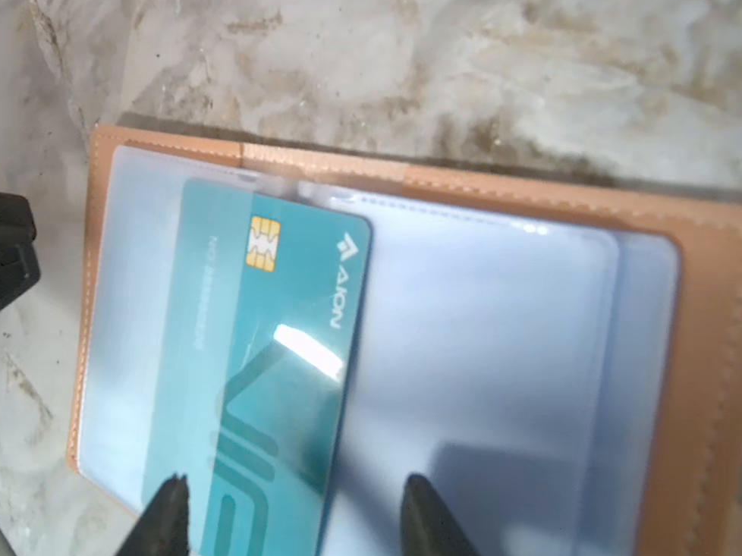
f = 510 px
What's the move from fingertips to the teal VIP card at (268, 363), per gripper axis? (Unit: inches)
left 0.2, up 0.3 and forward 1.1
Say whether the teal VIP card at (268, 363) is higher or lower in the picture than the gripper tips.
higher
